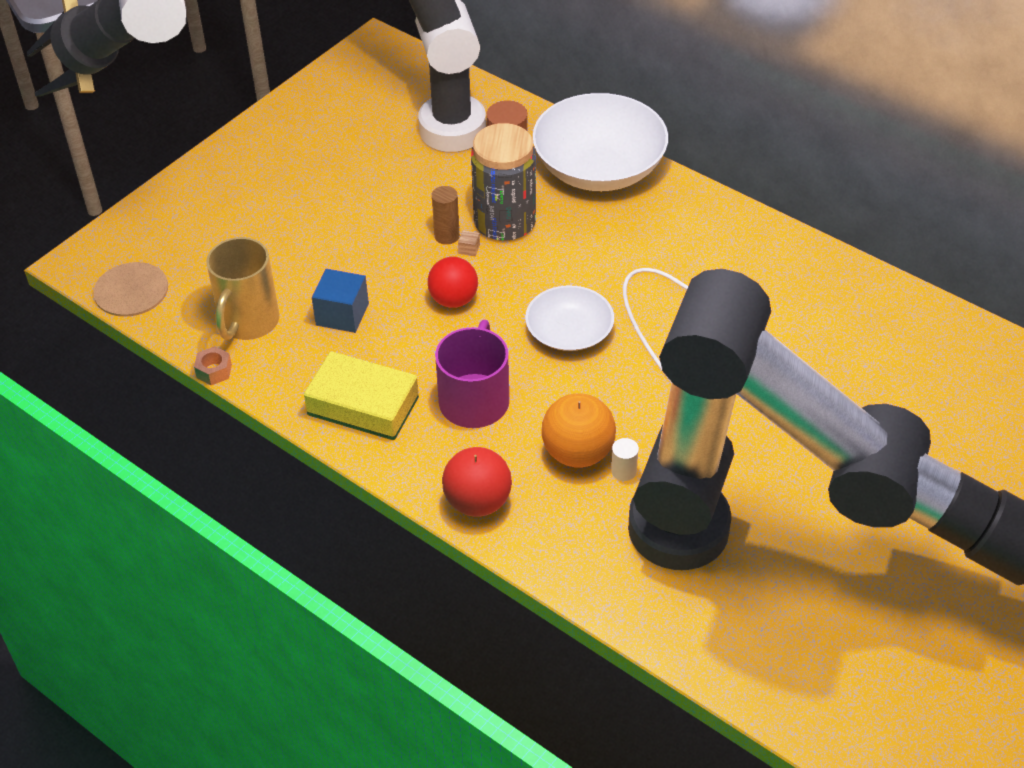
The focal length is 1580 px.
Tell me how far into the scene the spot at 555,108 sits, measured from the camera. Measure in meters. A rough figure will do. Return JSON.
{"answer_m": 2.1}
Please give distance of the jar at 503,181 from the nut at 211,359. Measure in meters. A rough figure will do. Return JSON.
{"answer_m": 0.4}
At what distance from the camera does the cylinder at 624,459 appear (meters)? A rough figure will do. Return JSON.
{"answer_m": 1.7}
closer to camera: the nut at 211,359 or the spot at 549,92? Return JSON.
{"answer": "nut at 211,359"}
Can you tell how far the jar at 503,181 is from the camera (meters)? A rough figure will do. Return JSON.
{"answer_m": 1.9}
